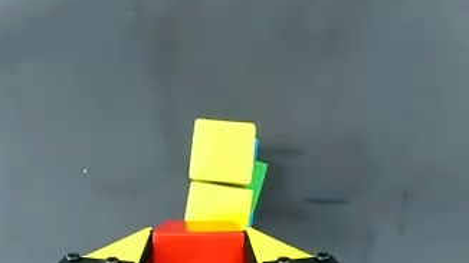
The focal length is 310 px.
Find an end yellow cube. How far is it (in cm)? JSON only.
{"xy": [223, 142], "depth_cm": 14.7}
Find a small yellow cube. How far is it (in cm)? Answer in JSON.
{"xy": [210, 203], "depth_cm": 14.0}
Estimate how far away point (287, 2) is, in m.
0.268
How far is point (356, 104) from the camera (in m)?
0.241
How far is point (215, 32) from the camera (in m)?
0.262
